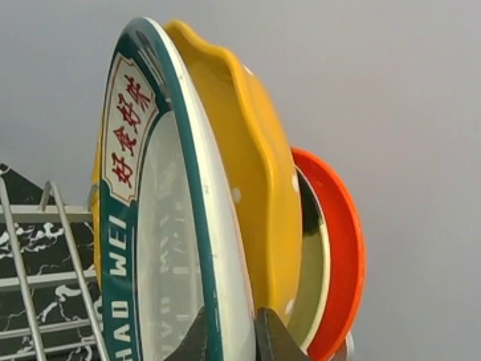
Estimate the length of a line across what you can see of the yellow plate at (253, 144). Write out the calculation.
Physical size ≈ 10.7 cm
Opposite edges: (213, 45), (295, 296)
Size in the image = √((295 − 213)² + (296 − 45)²) = 264 px
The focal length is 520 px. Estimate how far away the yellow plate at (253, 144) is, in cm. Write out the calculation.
Distance = focal length × physical size / size in the image = 520 × 10.7 / 264 = 21.1 cm
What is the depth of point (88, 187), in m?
0.58
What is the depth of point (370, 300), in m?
0.52
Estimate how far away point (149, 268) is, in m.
0.23
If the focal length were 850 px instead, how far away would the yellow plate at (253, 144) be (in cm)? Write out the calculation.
Distance = focal length × physical size / size in the image = 850 × 10.7 / 264 = 34.5 cm
